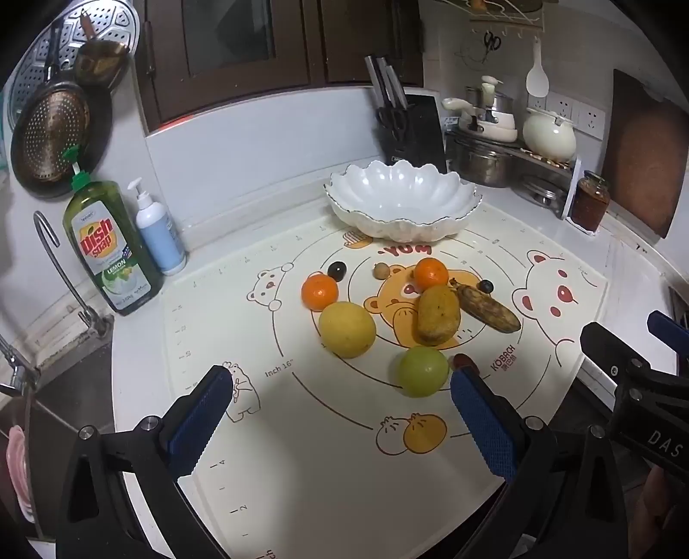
In three-dimensional space, how far apart are point x=166, y=271 and point x=553, y=415? -> ~608 millimetres
Depth reading at point x=166, y=271? -> ~407 millimetres
Point x=507, y=216 is how far from the camera? -> ~486 millimetres
Please determine how far apart point x=363, y=336 and point x=507, y=216 are. -> ~466 millimetres
Please verify whether the lens is less than 200 millimetres from point x=363, y=336. True or false? -> false
Let me know the depth of point x=553, y=415. -> ~191 millimetres
